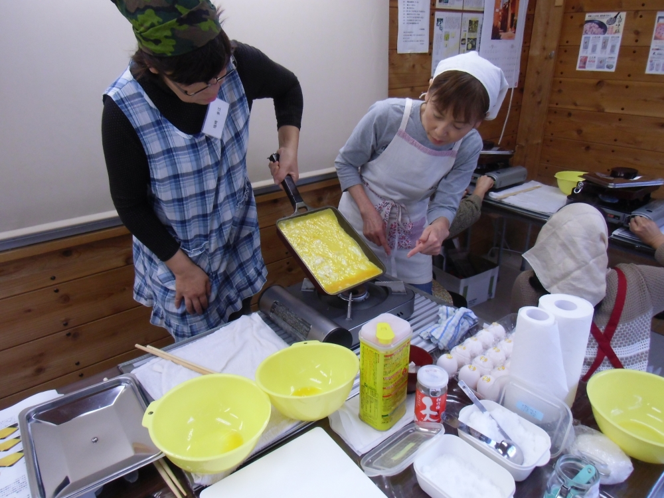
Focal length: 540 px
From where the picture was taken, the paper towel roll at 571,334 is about 91 centimetres away.
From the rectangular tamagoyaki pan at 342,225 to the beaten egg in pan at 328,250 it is 12 centimetres.
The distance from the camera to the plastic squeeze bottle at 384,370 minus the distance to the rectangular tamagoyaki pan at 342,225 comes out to -53 centimetres.
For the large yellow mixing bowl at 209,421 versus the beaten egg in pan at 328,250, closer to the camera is the large yellow mixing bowl.
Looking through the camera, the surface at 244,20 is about 179 centimetres away.
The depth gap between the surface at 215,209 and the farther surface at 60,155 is 24 centimetres.
